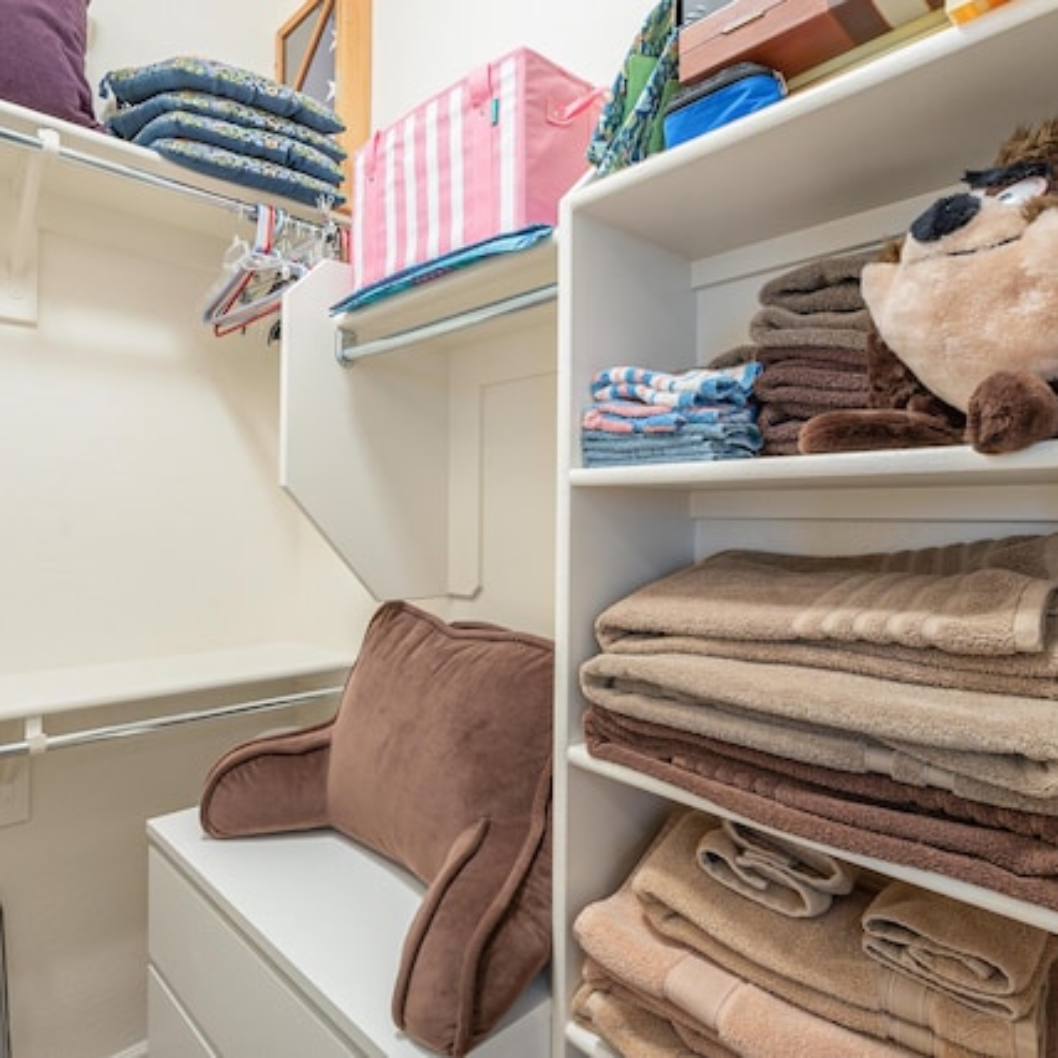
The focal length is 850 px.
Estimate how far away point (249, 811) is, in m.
1.677
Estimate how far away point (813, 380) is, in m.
1.017
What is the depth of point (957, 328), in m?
0.801
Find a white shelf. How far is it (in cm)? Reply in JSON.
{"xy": [910, 469], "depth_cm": 85.2}
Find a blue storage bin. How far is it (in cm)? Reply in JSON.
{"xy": [719, 100], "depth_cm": 103.7}
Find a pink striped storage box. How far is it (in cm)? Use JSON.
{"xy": [472, 164], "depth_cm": 140.6}
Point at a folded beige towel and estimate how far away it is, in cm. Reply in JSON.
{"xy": [900, 620], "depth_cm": 86.7}
